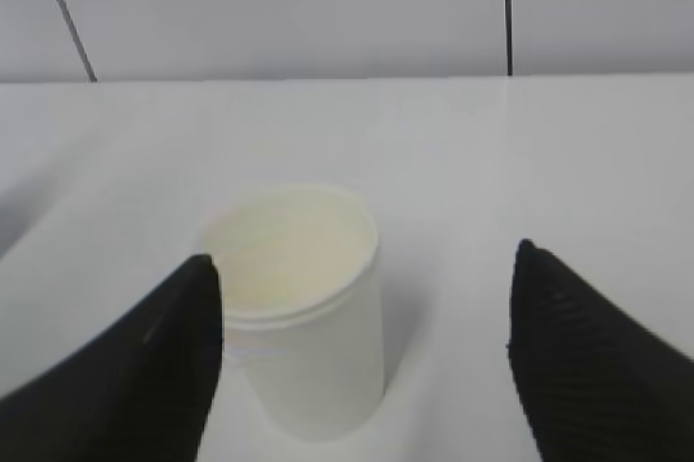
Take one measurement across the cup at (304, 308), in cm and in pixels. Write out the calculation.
True size ≈ 10.4 cm
Edges: (281, 187), (329, 438)
Size in pixels = √((329 − 281)² + (438 − 187)²) = 256 px
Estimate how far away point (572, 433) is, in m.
0.092
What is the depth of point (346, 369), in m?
0.233
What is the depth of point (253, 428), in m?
0.268
